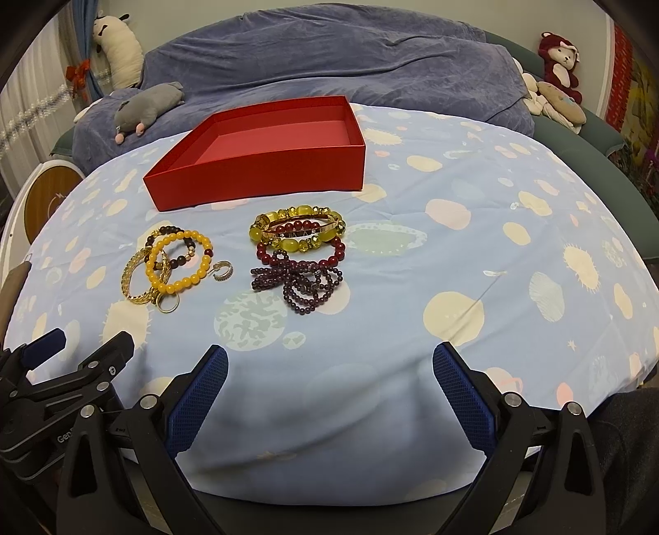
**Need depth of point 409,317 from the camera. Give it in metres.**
0.157 metres

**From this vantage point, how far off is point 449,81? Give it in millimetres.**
812 millimetres

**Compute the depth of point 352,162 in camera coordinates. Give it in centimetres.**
21.9 centimetres

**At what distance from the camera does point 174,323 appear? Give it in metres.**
0.160 metres

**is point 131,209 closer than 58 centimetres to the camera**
yes

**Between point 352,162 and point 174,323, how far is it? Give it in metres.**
0.203 metres

